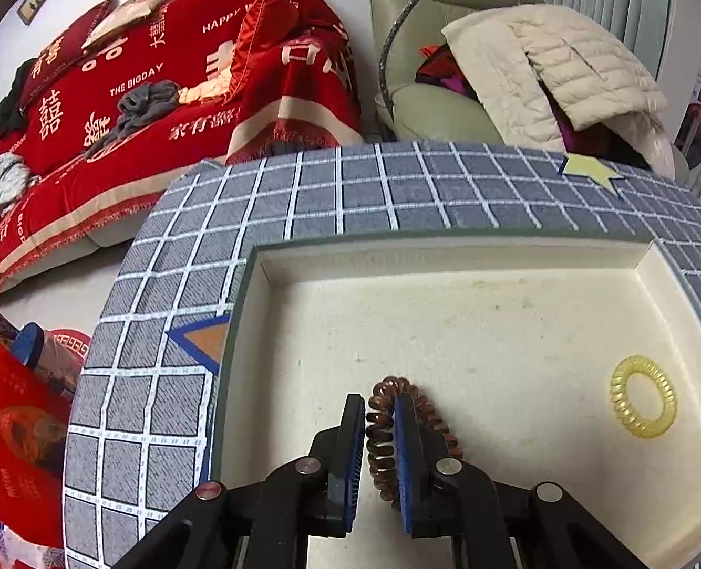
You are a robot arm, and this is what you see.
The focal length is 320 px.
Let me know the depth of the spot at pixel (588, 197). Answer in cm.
25.7 cm
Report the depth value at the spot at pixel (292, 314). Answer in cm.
18.6 cm
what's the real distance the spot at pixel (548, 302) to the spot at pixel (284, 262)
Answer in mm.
164 mm
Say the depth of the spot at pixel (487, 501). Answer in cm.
5.4 cm
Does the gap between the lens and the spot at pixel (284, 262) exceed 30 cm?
no
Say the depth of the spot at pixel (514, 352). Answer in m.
0.156 m
